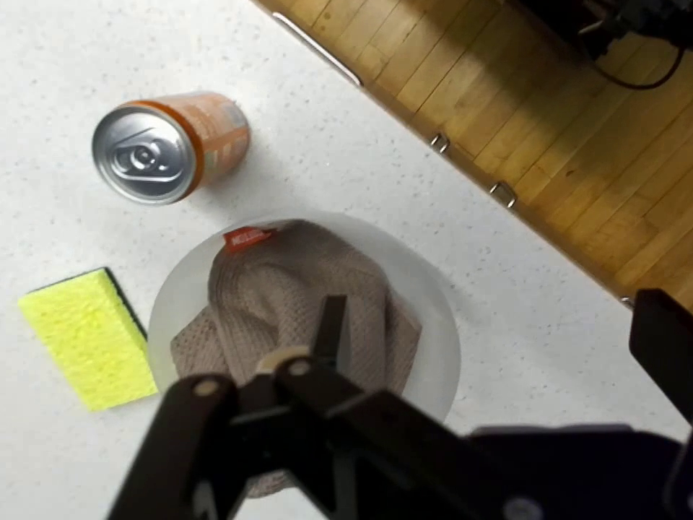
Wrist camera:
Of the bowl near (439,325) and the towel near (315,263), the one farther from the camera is the towel.
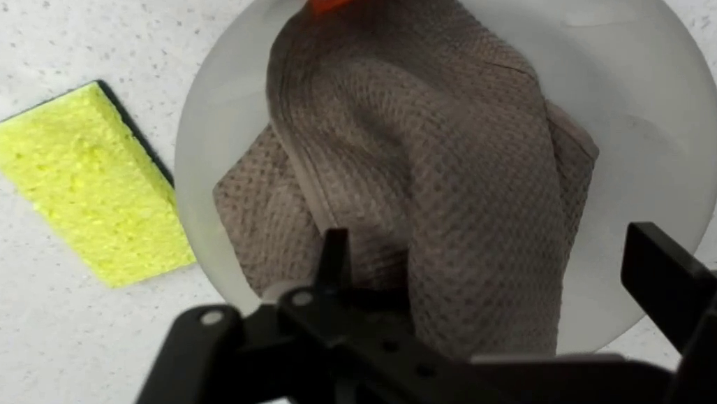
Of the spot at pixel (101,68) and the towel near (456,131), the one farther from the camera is the spot at pixel (101,68).
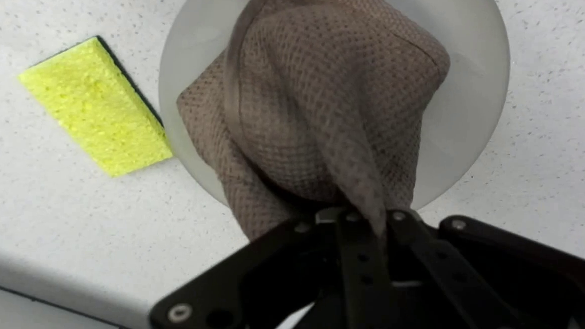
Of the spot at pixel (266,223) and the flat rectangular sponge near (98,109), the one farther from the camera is the flat rectangular sponge near (98,109).
